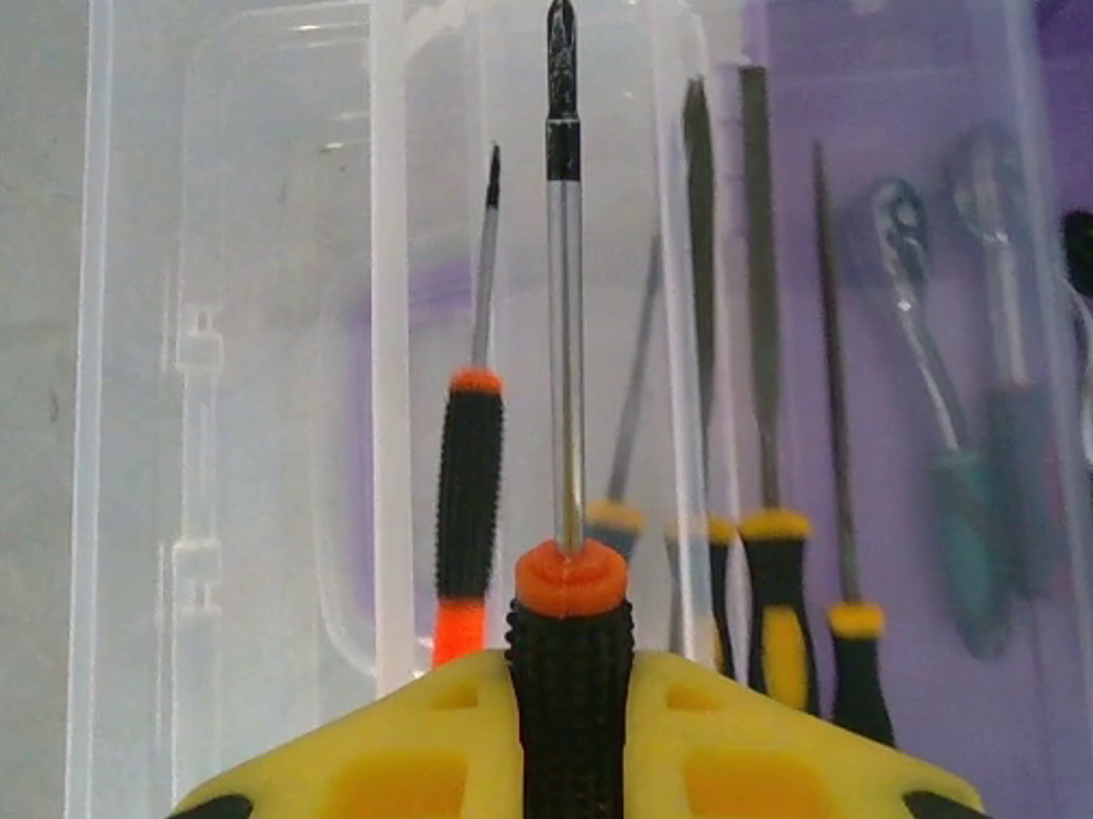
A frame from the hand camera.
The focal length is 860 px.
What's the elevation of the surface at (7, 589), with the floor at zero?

0.0 centimetres

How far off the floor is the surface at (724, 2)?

6.6 centimetres

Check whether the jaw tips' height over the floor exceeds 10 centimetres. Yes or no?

yes

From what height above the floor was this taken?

27.8 centimetres

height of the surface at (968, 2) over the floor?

6.4 centimetres

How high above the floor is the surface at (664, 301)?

6.9 centimetres

